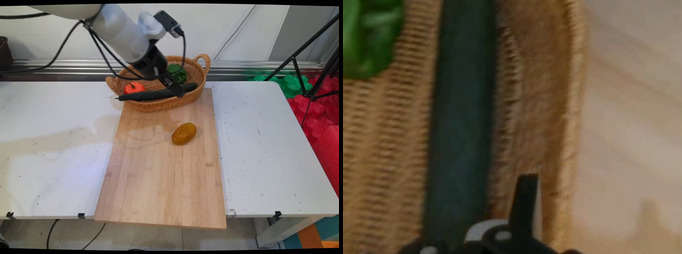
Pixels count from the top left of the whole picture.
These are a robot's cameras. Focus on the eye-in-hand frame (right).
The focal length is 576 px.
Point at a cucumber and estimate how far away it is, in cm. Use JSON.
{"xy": [463, 109], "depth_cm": 33.3}
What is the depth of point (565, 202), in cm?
29.5
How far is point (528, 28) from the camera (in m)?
0.385
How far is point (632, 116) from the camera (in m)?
0.380
